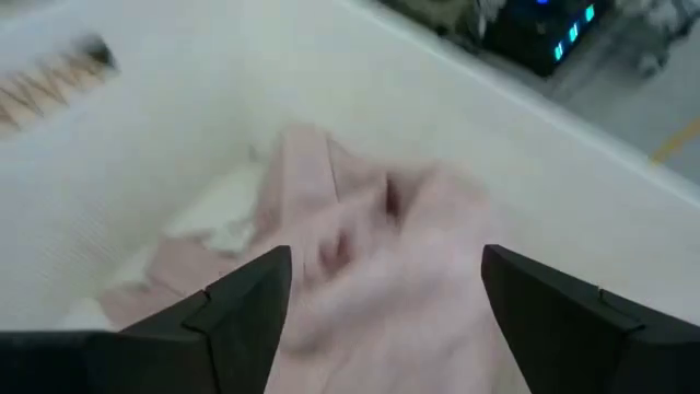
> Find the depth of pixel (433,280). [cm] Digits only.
25.4
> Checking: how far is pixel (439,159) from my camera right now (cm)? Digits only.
25.8
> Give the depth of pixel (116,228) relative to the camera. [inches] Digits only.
11.2
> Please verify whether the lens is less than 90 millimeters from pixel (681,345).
Yes.
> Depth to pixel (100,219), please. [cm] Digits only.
26.7
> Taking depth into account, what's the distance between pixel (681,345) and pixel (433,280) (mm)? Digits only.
210
